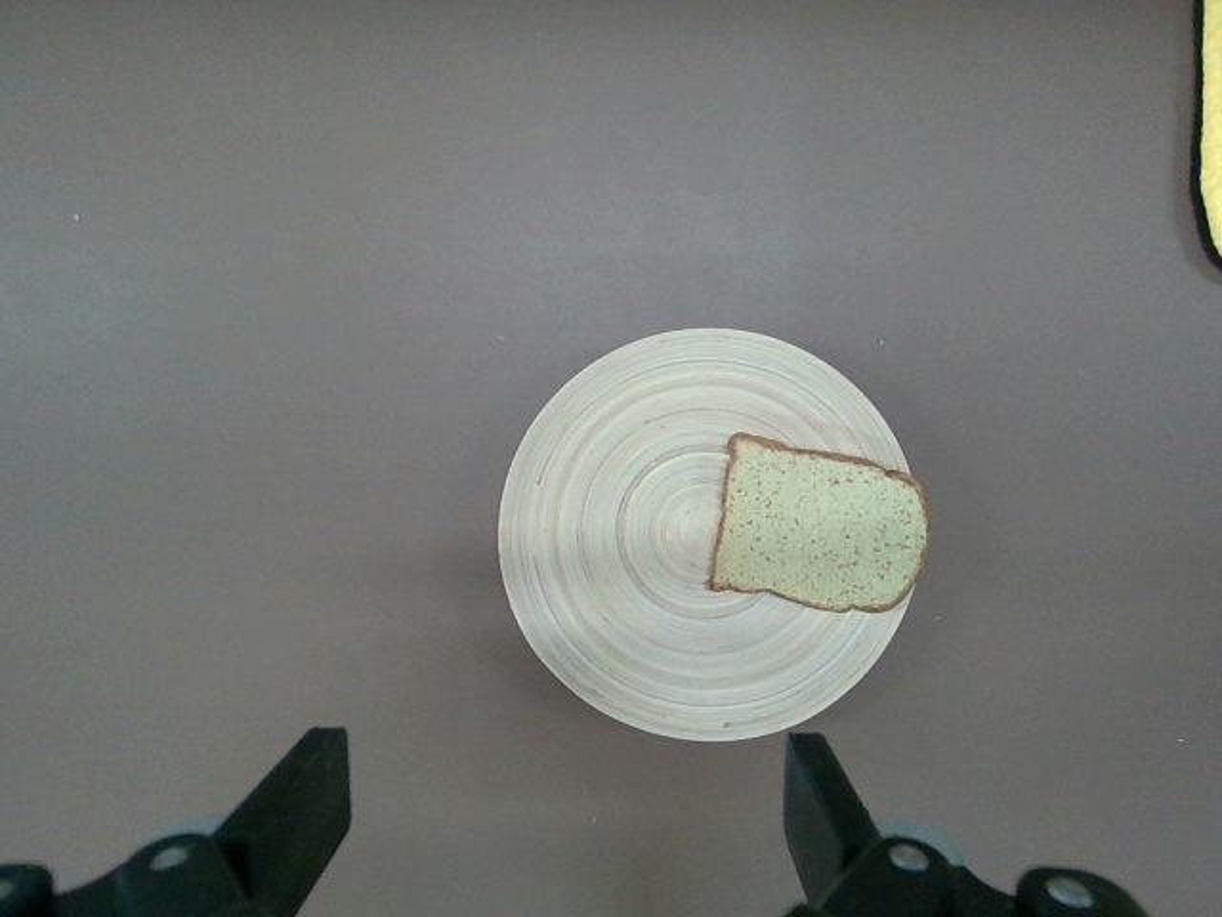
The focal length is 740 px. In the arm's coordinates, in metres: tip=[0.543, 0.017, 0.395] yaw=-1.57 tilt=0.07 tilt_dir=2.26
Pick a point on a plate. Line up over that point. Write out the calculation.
Plate: at (613, 486)
Going straight down, the gripper lands at: (633, 480)
Offset right in the picture: about -0.015 m
Offset up in the picture: about -0.004 m
Picture right, in the arm's axes = (cos(yaw), sin(yaw)) = (cos(-1.57), sin(-1.57)) = (0.001, -1.000)
Picture up, in the arm's axes = (-sin(yaw), cos(yaw)) = (1.000, 0.001)
Move = offset right * picture right + offset up * picture up = -0.015 * (0.001, -1.000) + (-0.004) * (1.000, 0.001) = (-0.004, 0.015) m
Target = tip + move = (0.543, 0.017) + (-0.004, 0.015) = (0.539, 0.032) m
Distance to move = sqrt((-0.004)^2 + 0.015^2) = 0.016 m
Lined up to begin with (within 0.02 m)? 0.016 < 0.02, so yes
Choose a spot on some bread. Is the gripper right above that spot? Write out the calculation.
Bread: at (825, 530)
Going straight down, the gripper lands at: (633, 480)
Offset right in the picture: about 0.134 m
Offset up in the picture: about -0.031 m
Picture right, in the arm's axes = (cos(yaw), sin(yaw)) = (cos(-1.57), sin(-1.57)) = (0.001, -1.000)
Picture up, in the arm's axes = (-sin(yaw), cos(yaw)) = (1.000, 0.001)
Move = offset right * picture right + offset up * picture up = 0.134 * (0.001, -1.000) + (-0.031) * (1.000, 0.001) = (-0.031, -0.134) m
Target = tip + move = (0.543, 0.017) + (-0.031, -0.134) = (0.512, -0.117) m
Distance to move = sqrt((-0.031)^2 + (-0.134)^2) = 0.138 m
Lined up (within 0.02 m)? 0.138 >= 0.02, so no
